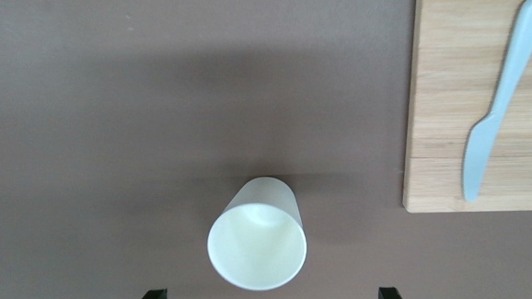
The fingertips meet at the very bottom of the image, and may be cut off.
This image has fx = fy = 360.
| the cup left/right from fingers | Left: 2.3 centimeters |
